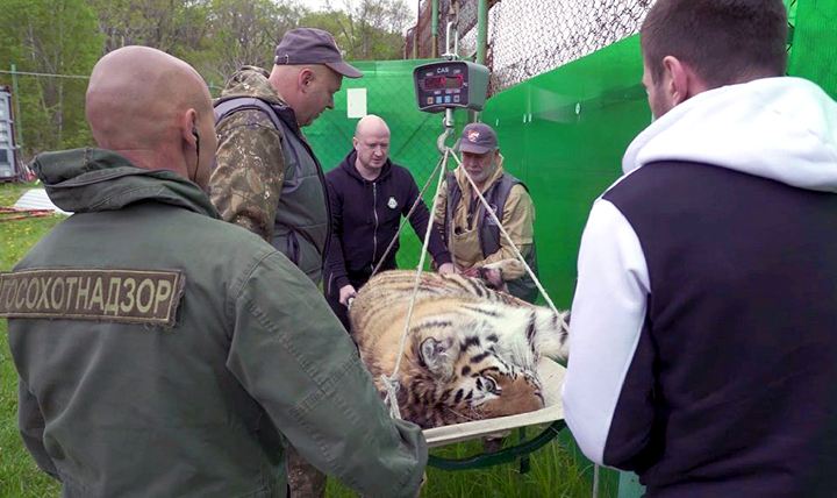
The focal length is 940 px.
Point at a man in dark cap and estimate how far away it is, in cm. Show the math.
Location: (278, 147)
Edges: (271, 242), (292, 30)
Size in the image = sqrt((292 - 271)^2 + (242 - 30)^2) = 213 px
True size: about 64.9 cm
Depth = focal length * true size / size in the image = 940 * 64.9 / 213 = 286.4 cm
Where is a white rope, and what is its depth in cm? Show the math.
Location: (394, 377)
Edges: (390, 414), (448, 149)
Size in the image = sqrt((448 - 390)^2 + (414 - 149)^2) = 271 px
True size: about 79.4 cm
Depth = focal length * true size / size in the image = 940 * 79.4 / 271 = 275.4 cm
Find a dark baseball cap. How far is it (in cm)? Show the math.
Location: (313, 50)
Edges: (279, 42), (362, 72)
Size in the image = sqrt((362 - 279)^2 + (72 - 42)^2) = 88 px
True size: about 28.5 cm
Depth = focal length * true size / size in the image = 940 * 28.5 / 88 = 304.4 cm
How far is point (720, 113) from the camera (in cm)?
179.3
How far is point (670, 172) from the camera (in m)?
1.794
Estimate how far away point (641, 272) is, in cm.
177.2
